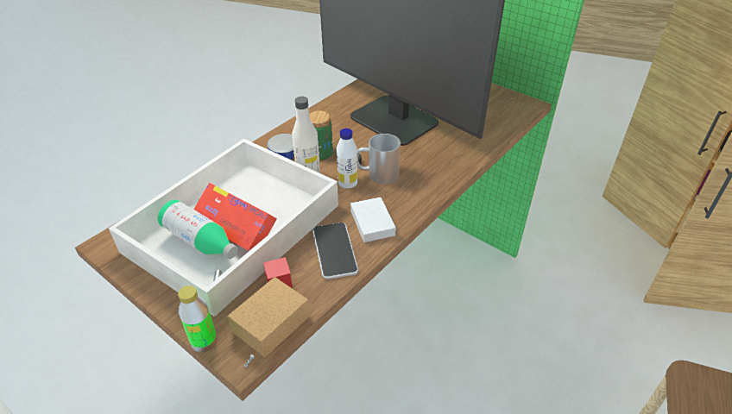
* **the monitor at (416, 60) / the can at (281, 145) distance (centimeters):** 41
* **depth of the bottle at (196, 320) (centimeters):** 96
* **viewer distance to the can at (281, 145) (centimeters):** 144
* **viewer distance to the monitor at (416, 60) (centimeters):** 141
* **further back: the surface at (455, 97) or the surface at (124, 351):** surface at (124, 351)
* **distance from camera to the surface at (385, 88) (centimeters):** 155
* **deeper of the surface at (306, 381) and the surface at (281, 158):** surface at (306, 381)
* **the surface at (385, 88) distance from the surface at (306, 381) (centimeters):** 93
